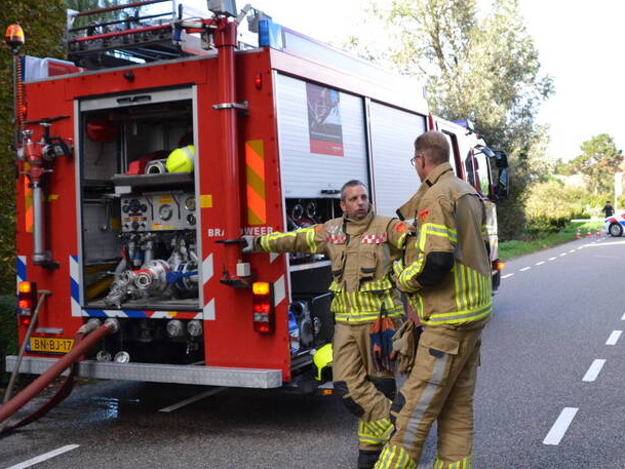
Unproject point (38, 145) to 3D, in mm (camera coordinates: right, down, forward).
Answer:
(-2154, -710, 6272)

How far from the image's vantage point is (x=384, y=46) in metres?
29.5

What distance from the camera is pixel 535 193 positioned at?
36.1m

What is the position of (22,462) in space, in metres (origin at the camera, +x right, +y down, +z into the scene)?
(-1.96, 1.54, 5.46)

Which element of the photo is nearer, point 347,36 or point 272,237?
point 272,237

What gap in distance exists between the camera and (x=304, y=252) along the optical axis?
213 inches

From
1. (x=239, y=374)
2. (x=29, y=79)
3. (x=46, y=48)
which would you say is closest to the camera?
(x=239, y=374)

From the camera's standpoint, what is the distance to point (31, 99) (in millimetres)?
6420

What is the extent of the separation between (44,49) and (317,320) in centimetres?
640

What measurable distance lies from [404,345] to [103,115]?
142 inches

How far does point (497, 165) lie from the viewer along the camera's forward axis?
37.7ft

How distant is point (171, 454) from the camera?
5483 mm

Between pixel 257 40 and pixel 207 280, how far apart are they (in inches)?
80.9

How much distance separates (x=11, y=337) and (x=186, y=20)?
12.0 feet

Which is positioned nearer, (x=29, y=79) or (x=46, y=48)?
(x=29, y=79)

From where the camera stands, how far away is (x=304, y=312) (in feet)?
19.7

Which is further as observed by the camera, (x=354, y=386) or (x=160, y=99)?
(x=160, y=99)

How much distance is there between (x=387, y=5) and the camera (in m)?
29.4

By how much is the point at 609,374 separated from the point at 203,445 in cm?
413

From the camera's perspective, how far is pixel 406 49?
2910 cm

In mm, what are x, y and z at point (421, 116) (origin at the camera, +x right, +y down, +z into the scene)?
(1222, -1325, 8499)

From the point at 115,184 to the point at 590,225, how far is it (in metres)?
42.9

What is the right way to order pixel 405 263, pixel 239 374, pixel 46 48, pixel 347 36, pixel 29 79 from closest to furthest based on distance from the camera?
pixel 405 263 < pixel 239 374 < pixel 29 79 < pixel 46 48 < pixel 347 36
